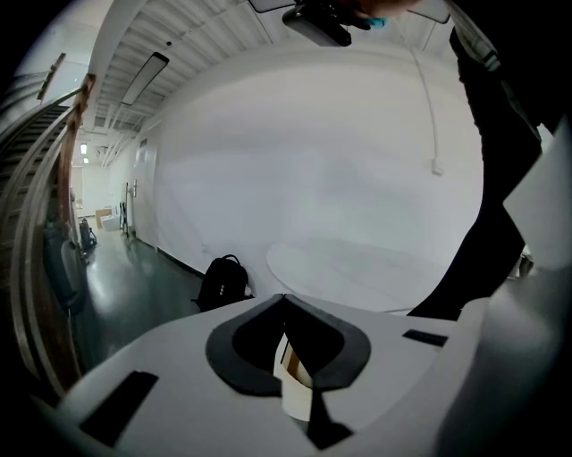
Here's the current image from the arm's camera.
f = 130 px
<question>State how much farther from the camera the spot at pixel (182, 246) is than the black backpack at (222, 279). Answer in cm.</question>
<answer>approximately 44.9 centimeters</answer>
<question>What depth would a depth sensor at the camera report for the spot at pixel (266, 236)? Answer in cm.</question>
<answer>approximately 92.9 centimeters</answer>
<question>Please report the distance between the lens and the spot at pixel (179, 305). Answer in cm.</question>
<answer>approximately 92.1 centimeters</answer>
